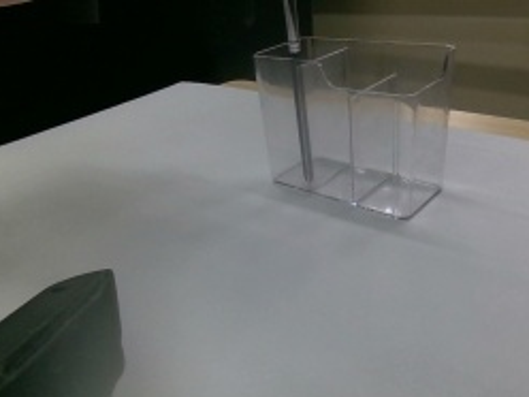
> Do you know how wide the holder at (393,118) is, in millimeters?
around 134 mm
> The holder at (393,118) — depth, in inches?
around 10.9 in
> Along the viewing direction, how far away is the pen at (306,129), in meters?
around 0.327 m
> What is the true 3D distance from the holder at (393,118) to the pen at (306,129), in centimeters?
around 7.2 cm
